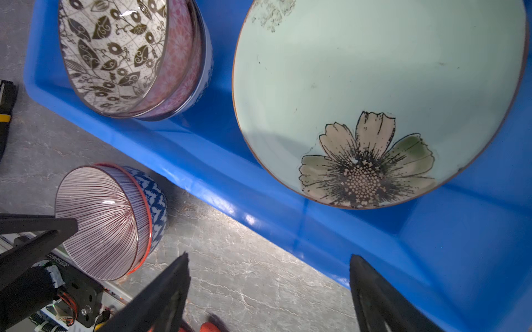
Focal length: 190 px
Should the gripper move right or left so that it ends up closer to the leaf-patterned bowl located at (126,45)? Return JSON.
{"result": "left"}
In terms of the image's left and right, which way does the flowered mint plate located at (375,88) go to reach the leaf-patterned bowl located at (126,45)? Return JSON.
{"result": "left"}
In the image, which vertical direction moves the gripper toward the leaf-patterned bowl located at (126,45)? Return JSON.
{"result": "up"}
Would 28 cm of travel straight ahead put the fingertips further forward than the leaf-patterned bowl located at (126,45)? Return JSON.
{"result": true}
